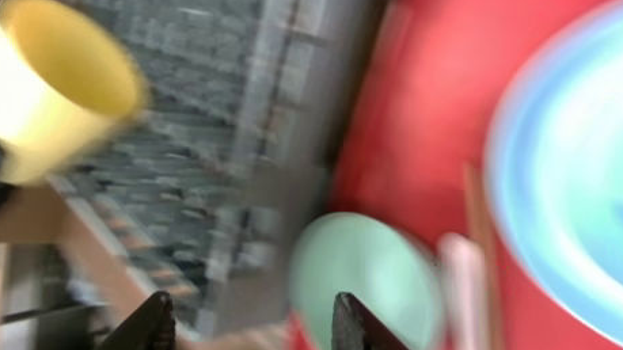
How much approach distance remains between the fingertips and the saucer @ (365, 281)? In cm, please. 21.1
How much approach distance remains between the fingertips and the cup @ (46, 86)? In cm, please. 12.1
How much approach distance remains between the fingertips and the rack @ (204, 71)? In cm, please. 43.0
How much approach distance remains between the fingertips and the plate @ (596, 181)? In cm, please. 14.5
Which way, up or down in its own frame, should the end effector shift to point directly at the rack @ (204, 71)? down
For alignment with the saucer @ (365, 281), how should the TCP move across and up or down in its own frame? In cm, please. right: 9.1; down: 17.4
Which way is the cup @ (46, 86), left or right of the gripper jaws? left
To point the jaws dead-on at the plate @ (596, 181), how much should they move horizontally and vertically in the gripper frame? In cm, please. right: 19.2; down: 4.6
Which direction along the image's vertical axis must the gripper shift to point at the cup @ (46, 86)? up
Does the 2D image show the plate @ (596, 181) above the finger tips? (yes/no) Yes.
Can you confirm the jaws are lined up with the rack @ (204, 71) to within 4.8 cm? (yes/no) No.
